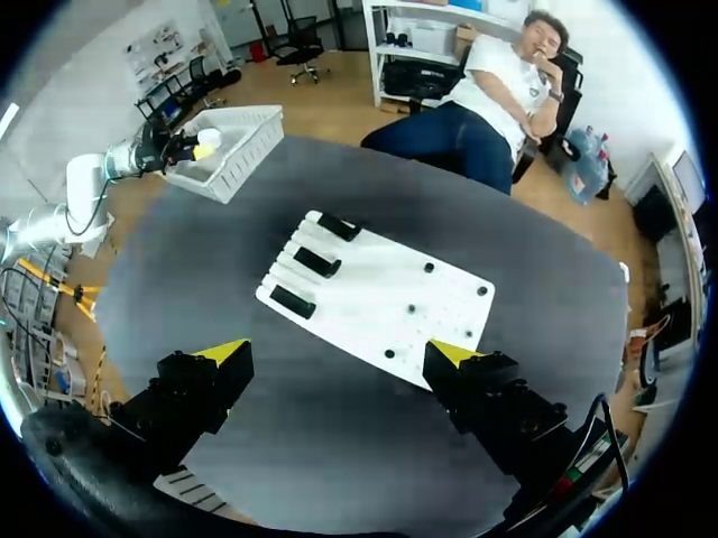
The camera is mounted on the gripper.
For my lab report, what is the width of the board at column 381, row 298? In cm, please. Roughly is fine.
16cm
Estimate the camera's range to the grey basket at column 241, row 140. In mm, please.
374mm
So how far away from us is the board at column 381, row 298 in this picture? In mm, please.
295mm
